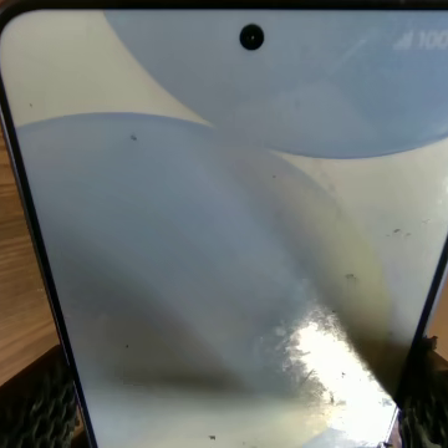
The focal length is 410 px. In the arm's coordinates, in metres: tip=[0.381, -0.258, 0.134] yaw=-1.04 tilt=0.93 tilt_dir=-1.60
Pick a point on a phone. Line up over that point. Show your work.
Phone: at (249, 138)
Going straight down, the gripper lands at: (219, 368)
Error right in the image ≈ 0.015 m
Error up in the image ≈ 0.055 m
Image right, in the arm's axes = (cos(yaw), sin(yaw)) = (cos(-1.04), sin(-1.04)) = (0.506, -0.862)
Image up, in the arm's axes = (-sin(yaw), cos(yaw)) = (0.862, 0.506)
Move = error right × image right + error up × image up = 0.015 × (0.506, -0.862) + 0.055 × (0.862, 0.506) = (0.055, 0.015) m
Target = tip + move = (0.381, -0.258) + (0.055, 0.015) = (0.436, -0.243) m
Distance to move = √(0.055² + 0.015²) = 0.057 m
Lined up before moving (within 0.02 m)? 0.057 ≥ 0.02, so no
